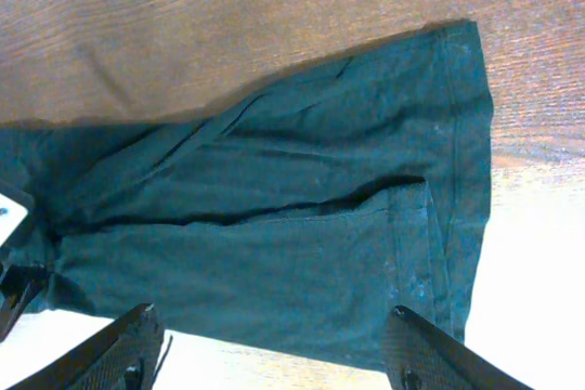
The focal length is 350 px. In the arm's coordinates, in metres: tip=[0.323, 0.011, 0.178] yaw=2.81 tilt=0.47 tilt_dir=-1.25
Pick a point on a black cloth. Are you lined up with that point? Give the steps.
Black cloth: pixel (280, 217)
Spot straight below the gripper: (344, 226)
Error right in the picture ≈ -0.051 m
Error up in the picture ≈ 0.005 m
Picture right, in the arm's axes = (cos(yaw), sin(yaw)) = (cos(2.81), sin(2.81)) = (-0.946, 0.326)
Picture up, in the arm's axes = (-sin(yaw), cos(yaw)) = (-0.326, -0.946)
Move = error right × picture right + error up × picture up = -0.051 × (-0.946, 0.326) + 0.005 × (-0.326, -0.946) = (0.047, -0.021) m
New position = tip + move = (0.323, 0.011) + (0.047, -0.021) = (0.370, -0.010) m
Length of the move = √(0.047² + (-0.021)²) = 0.051 m
Lined up (within 0.02 m)? 0.051 ≥ 0.02, so no
